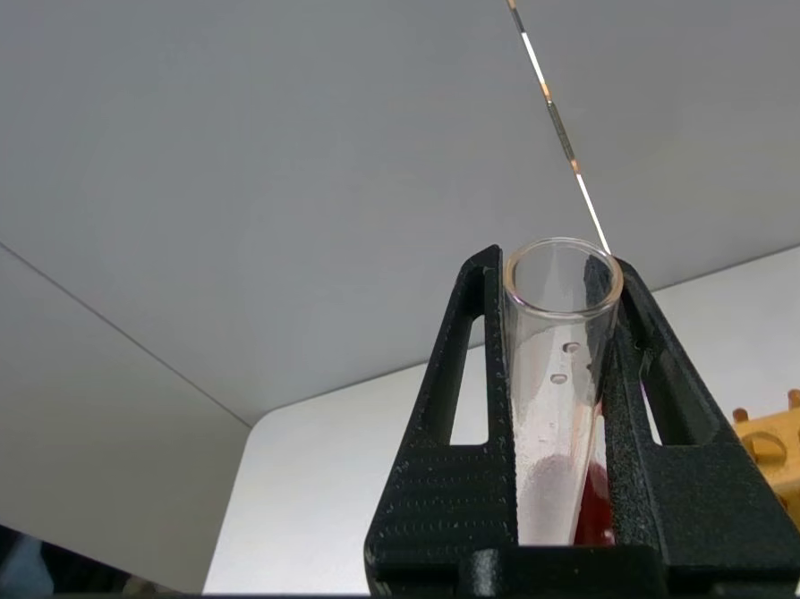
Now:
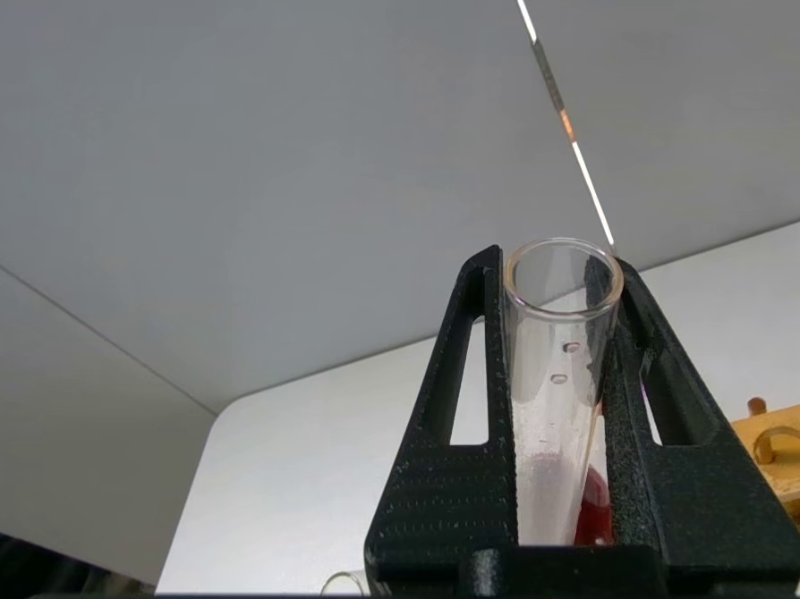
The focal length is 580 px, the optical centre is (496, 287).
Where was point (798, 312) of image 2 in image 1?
[779, 333]
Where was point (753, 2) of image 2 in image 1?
[735, 69]
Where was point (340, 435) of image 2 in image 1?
[369, 445]
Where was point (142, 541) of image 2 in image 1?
[168, 548]
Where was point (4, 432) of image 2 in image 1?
[49, 444]
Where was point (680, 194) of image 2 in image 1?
[675, 228]
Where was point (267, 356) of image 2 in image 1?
[299, 372]
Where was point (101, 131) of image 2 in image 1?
[167, 178]
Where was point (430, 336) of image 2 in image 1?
hidden
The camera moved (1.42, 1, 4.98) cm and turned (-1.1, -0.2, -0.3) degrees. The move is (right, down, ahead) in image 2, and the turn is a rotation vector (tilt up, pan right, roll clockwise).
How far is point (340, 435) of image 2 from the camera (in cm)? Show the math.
Match in image 1: (369, 445)
Lens distortion: small
With the camera's turn undone = (369, 445) rotated by (1.1, 0.2, 0.3) degrees = (371, 432)
Parallax in x = 371 - 340 = 31 px
Pixels from centre = 371 - 496 = -125 px
Depth = (focal length × move right - pixels from centre × move ahead) / parallax = (580 × 1.42 - (-125) × 4.98) / 31 = (823.6 - (-622.5)) / 31 = 1446.1 / 31 = 46.6 cm
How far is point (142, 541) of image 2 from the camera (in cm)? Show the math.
Match in image 1: (168, 548)
Lens distortion: small
With the camera's turn undone = (168, 548) rotated by (1.1, 0.2, 0.3) degrees = (172, 533)
Parallax in x = 172 - 142 = 30 px
Pixels from centre = 172 - 496 = -324 px
Depth = (focal length × move right - pixels from centre × move ahead) / parallax = (580 × 1.42 - (-324) × 4.98) / 30 = (823.6 - (-1613.52)) / 30 = 2437.12 / 30 = 81.2 cm
